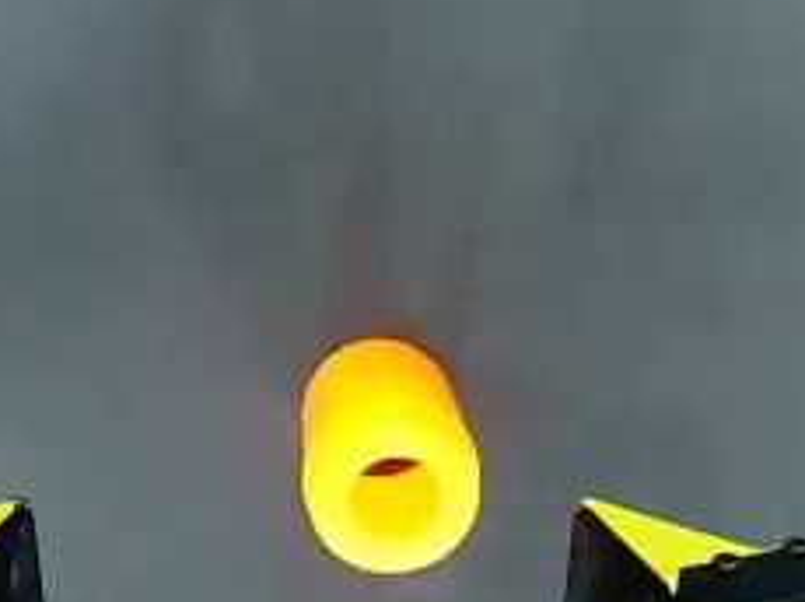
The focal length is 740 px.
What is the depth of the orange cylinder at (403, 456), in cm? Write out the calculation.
Physical size ≈ 2.9 cm
Edges: (302, 456), (477, 456)
Apparent size = 477 - 302 = 175 px
Distance from the camera = focal length · physical size / apparent size = 740 · 2.9 / 175 = 12.3 cm
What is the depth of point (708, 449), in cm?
15.8
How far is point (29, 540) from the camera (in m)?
0.118
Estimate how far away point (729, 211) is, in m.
0.154
